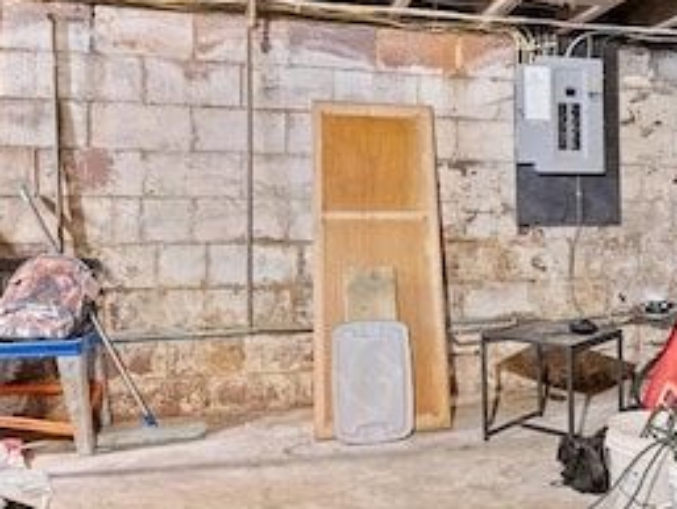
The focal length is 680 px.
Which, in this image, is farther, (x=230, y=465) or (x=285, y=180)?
(x=285, y=180)

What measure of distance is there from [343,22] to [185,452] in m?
2.37

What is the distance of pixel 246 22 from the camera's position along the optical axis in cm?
387

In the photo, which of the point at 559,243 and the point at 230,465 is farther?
the point at 559,243

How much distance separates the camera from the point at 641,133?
4.03 metres

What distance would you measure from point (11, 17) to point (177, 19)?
29.5 inches

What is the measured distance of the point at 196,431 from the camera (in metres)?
3.67

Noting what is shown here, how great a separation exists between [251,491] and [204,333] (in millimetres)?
1182

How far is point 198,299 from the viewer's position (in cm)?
398

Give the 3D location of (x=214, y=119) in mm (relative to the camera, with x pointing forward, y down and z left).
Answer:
(3921, -730, 612)

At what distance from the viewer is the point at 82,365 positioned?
11.5ft

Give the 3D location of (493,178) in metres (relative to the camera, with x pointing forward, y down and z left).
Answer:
(4.02, -0.46, -0.95)

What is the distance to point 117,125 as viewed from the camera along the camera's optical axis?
3898 millimetres

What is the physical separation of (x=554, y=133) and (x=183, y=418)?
2.58 metres

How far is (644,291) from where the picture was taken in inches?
162

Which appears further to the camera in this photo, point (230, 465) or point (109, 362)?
point (109, 362)

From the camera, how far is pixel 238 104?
12.8ft

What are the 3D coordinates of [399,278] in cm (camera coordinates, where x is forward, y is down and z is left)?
(374, 12, -36)

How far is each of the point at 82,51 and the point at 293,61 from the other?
40.5 inches

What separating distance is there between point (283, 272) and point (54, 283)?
3.51ft

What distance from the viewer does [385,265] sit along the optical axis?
12.3 ft
